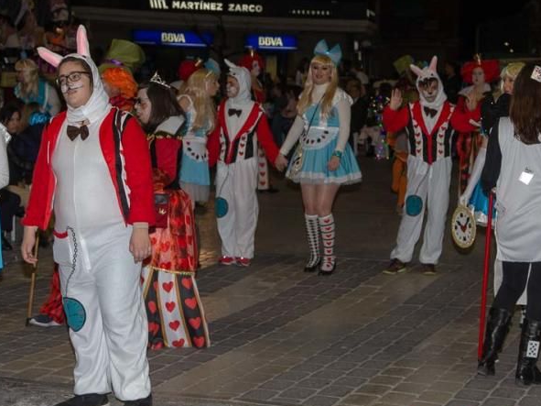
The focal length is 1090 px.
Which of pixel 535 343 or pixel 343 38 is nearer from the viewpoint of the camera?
pixel 535 343

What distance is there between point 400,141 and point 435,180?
8.53m

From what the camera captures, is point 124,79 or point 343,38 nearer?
point 124,79

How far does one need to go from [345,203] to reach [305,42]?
1138 inches

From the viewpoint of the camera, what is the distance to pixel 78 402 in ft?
20.6

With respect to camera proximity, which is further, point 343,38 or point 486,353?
point 343,38

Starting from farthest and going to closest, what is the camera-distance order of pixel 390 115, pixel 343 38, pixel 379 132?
pixel 343 38, pixel 379 132, pixel 390 115

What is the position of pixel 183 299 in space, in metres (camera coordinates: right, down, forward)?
(-0.62, 0.69, 7.85)

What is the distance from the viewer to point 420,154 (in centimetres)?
1052

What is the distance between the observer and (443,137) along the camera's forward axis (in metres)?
10.4

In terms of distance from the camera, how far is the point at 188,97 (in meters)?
10.4

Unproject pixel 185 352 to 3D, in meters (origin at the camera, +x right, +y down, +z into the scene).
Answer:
(-0.60, 1.06, 7.79)

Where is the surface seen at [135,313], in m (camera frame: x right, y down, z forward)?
(-0.76, 0.62, 6.11)

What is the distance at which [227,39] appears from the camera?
43.5 meters

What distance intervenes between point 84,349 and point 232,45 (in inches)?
1489

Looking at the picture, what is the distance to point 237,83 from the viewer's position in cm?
1093

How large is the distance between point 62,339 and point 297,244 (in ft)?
15.8

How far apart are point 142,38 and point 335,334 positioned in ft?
114

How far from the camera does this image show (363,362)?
24.6 feet

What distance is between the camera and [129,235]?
6060 millimetres

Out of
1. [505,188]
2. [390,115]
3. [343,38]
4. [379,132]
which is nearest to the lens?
[505,188]

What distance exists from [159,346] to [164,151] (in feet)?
4.69

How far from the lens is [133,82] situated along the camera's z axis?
7.42 m
